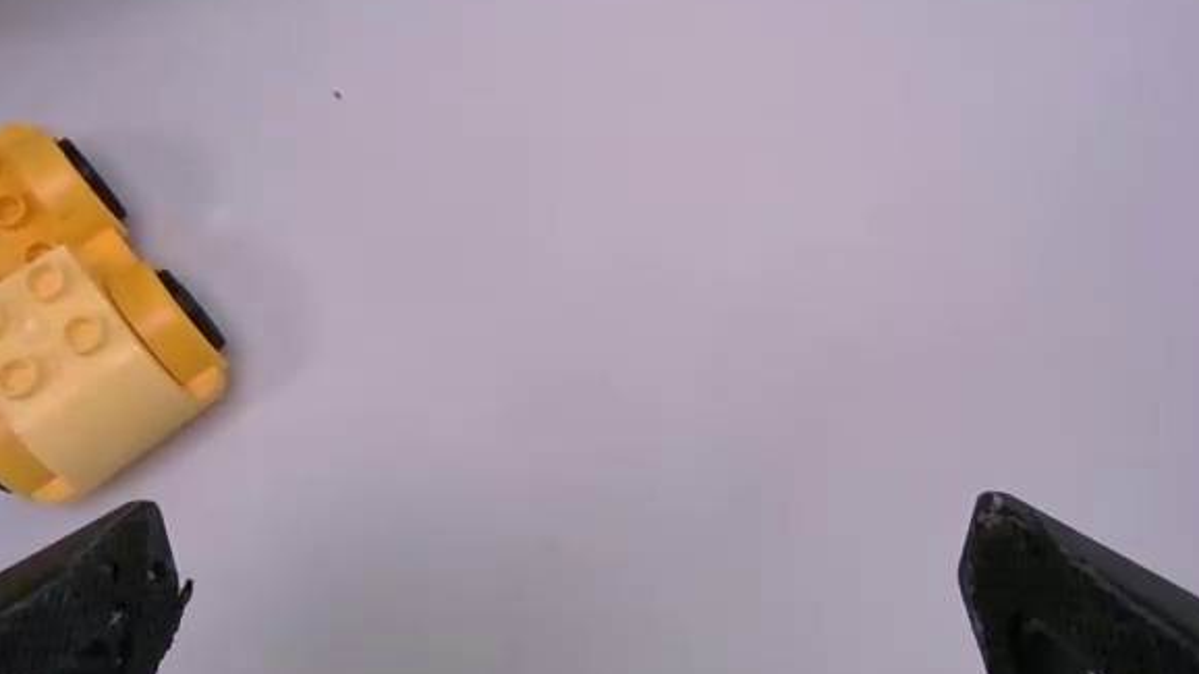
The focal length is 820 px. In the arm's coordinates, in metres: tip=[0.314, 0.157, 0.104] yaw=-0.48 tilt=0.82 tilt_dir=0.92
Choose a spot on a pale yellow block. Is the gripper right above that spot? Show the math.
Pale yellow block: pixel (44, 341)
Where the gripper would land: (479, 546)
Gap right in the image: about -0.105 m
Gap up in the image: about 0.044 m
Image right, in the arm's axes = (cos(yaw), sin(yaw)) = (cos(-0.48), sin(-0.48)) = (0.887, -0.462)
Image up, in the arm's axes = (-sin(yaw), cos(yaw)) = (0.462, 0.887)
Move = gap right * image right + gap up * image up = -0.105 * (0.887, -0.462) + 0.044 * (0.462, 0.887) = (-0.073, 0.088) m
Goal = tip + move = (0.314, 0.157) + (-0.073, 0.088) = (0.241, 0.245) m
Distance to move = sqrt((-0.073)^2 + 0.088^2) = 0.114 m
Lined up (within 0.02 m)? 0.114 >= 0.02, so no
